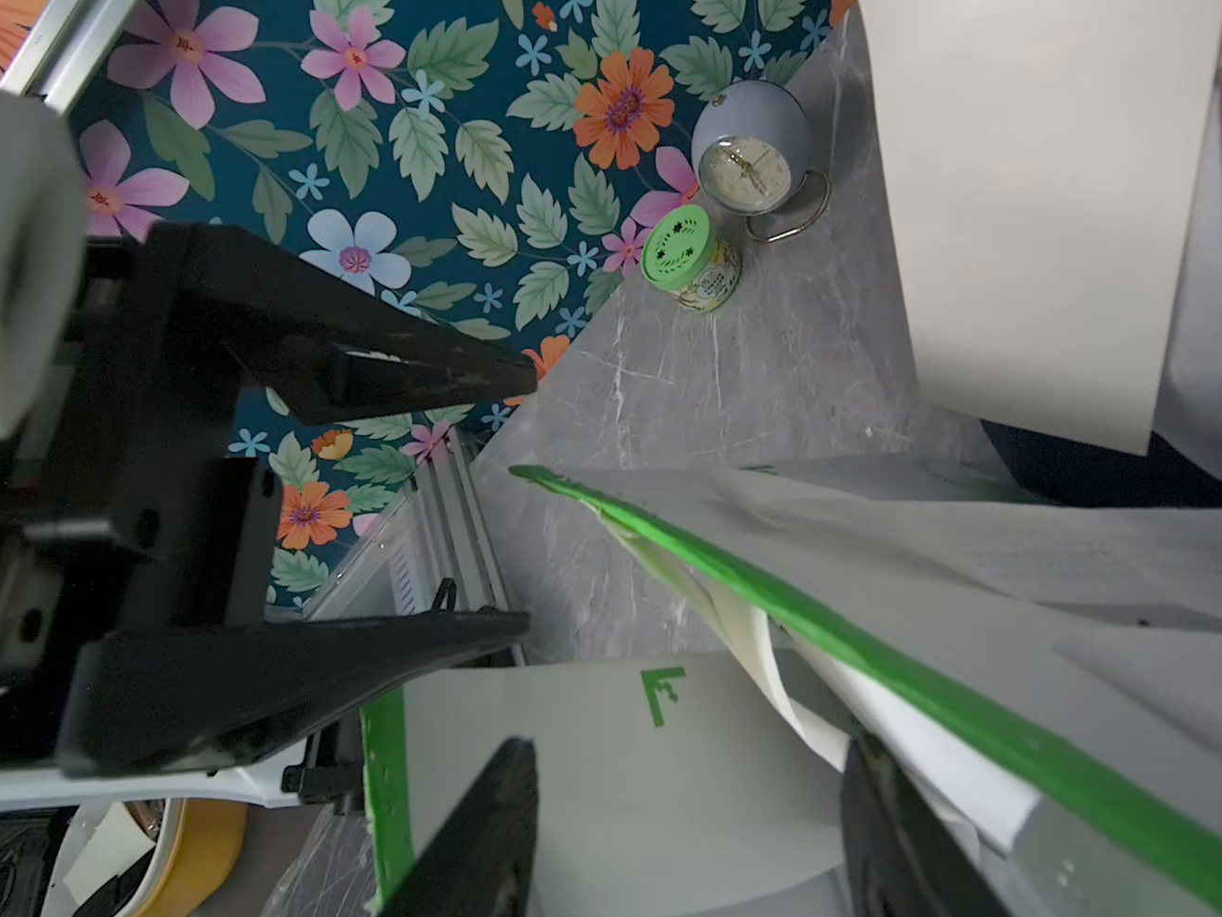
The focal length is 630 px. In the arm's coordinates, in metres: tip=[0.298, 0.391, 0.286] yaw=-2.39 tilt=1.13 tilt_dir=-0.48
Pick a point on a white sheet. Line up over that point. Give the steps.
White sheet: at (665, 801)
Spot straight below the gripper: (1019, 814)
Gap right in the image: about -0.062 m
Gap up in the image: about -0.001 m
Image right, in the arm's axes = (cos(yaw), sin(yaw)) = (cos(-2.39), sin(-2.39)) = (-0.731, -0.683)
Image up, in the arm's axes = (-sin(yaw), cos(yaw)) = (0.683, -0.731)
Move = gap right * image right + gap up * image up = -0.062 * (-0.731, -0.683) + (-0.001) * (0.683, -0.731) = (0.045, 0.043) m
Target = tip + move = (0.298, 0.391) + (0.045, 0.043) = (0.343, 0.434) m
Length of the move = sqrt(0.045^2 + 0.043^2) = 0.062 m
Lined up before moving (within 0.02 m)? 0.062 >= 0.02, so no
